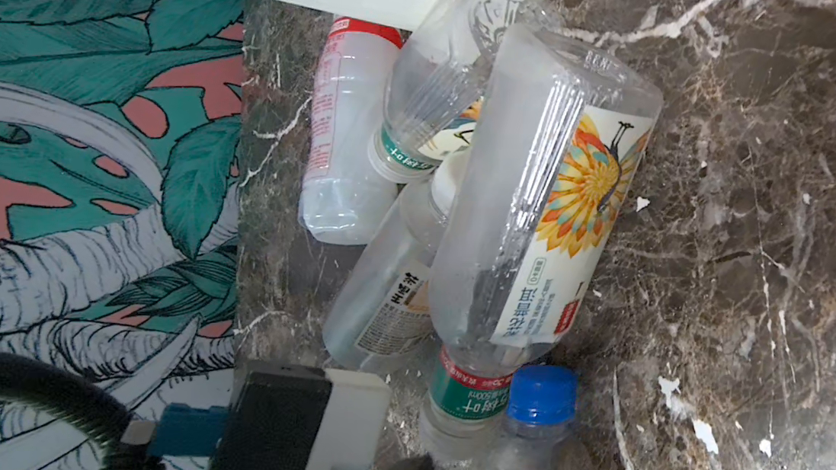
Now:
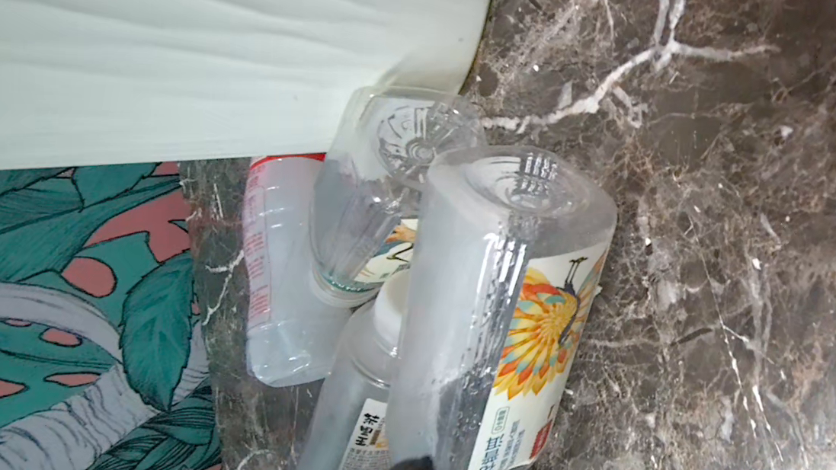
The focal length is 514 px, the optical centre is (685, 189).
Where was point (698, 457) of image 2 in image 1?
[713, 369]
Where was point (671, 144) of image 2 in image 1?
[745, 77]
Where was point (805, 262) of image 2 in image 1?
out of view
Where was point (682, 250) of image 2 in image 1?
[736, 177]
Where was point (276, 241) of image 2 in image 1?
[344, 105]
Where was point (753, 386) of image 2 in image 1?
[780, 310]
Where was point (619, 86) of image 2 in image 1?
[704, 16]
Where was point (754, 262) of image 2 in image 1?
[804, 196]
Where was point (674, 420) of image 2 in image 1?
[696, 332]
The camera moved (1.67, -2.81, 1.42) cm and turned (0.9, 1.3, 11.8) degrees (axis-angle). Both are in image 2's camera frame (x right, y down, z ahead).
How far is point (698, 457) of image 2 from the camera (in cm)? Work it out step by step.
Same point in image 1: (713, 369)
Lens distortion: small, but non-square pixels can throw off triangulation
Estimated depth ~ 20.6 cm
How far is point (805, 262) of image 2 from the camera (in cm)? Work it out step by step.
Same point in image 1: out of view, so can't triangulate
Estimated depth ~ 17.6 cm
